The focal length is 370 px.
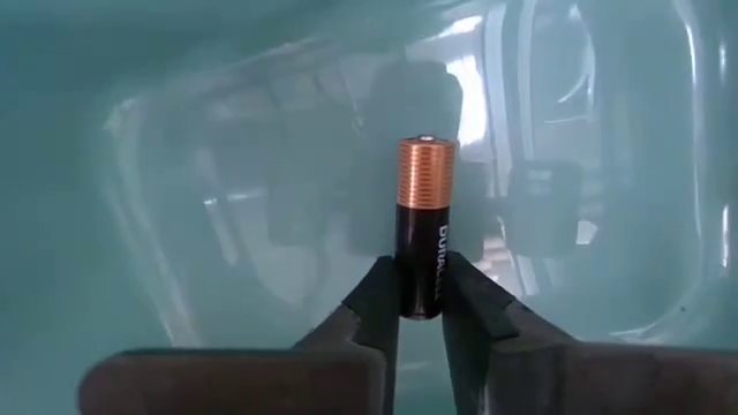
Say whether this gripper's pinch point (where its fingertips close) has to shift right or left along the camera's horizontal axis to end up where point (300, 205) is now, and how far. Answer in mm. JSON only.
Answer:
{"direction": "left", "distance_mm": 32}

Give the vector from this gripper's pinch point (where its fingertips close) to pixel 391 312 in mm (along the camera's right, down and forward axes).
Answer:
(-7, 2, -32)

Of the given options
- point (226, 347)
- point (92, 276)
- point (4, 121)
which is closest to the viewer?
point (4, 121)

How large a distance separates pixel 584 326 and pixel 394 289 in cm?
7.0

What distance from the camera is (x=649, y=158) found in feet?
0.331

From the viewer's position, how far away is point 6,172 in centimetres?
8.6

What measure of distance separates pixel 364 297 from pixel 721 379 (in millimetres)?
55

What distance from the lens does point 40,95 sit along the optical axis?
8.7 cm

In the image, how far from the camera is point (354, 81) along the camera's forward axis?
102 mm

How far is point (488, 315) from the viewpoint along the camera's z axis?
70 millimetres

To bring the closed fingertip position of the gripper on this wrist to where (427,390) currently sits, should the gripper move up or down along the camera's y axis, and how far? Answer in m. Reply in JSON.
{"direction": "down", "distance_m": 0.040}

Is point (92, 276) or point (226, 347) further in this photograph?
point (226, 347)

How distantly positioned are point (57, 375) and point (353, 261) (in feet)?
0.261

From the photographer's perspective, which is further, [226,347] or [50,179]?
[226,347]

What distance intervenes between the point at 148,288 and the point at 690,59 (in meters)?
0.166

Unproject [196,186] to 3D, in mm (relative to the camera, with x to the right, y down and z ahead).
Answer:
(-54, -8, 115)

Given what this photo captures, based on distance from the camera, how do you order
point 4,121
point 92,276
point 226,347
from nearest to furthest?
point 4,121 → point 92,276 → point 226,347

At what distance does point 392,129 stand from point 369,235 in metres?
0.032

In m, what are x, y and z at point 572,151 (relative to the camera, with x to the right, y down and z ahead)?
(0.055, -0.016, 0.102)

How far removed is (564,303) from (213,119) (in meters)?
0.118

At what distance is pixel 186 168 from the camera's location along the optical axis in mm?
114

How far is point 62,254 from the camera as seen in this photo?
0.319ft

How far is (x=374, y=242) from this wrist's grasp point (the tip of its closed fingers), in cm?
1.4

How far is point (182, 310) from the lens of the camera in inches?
4.89

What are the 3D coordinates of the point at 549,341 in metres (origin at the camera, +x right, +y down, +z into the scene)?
(0.029, 0.021, 0.060)

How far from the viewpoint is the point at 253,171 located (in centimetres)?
11.3

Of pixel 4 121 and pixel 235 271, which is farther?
pixel 235 271
